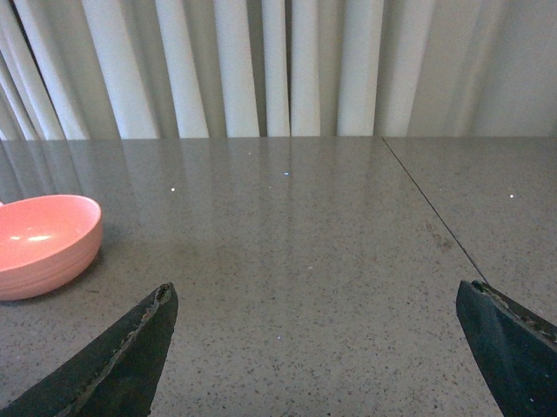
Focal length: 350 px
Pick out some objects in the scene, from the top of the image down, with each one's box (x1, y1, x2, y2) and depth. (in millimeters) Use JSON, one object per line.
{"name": "white curtain", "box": [0, 0, 557, 140], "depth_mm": 668}
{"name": "pink plastic bowl", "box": [0, 195, 102, 301], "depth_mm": 373}

